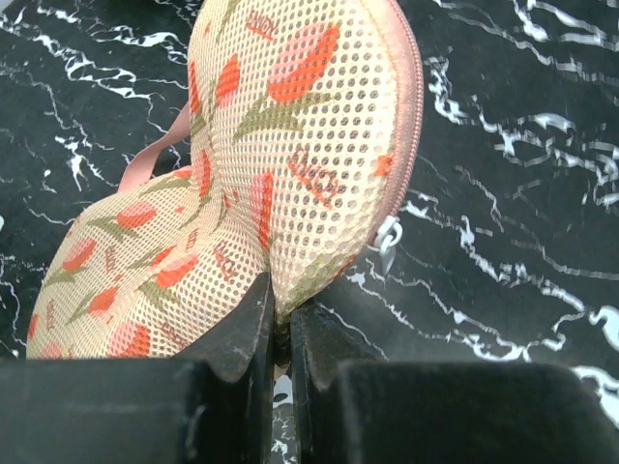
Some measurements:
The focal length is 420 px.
The camera depth at the spot at column 494, row 295 is 11 in.
As the crow flies, the spot at column 267, row 428 to the spot at column 175, row 427 is 3 in.
The depth of the spot at column 179, row 102 is 14 in.
The depth of the spot at column 73, row 32 is 16 in.
Judging by eye, the spot at column 267, row 428 is 4 in from the camera.
Looking at the spot at column 227, row 350 and the spot at column 175, row 427, the one further back is the spot at column 227, row 350.
Relative to the camera, the spot at column 95, row 138 sits at a depth of 14 in.
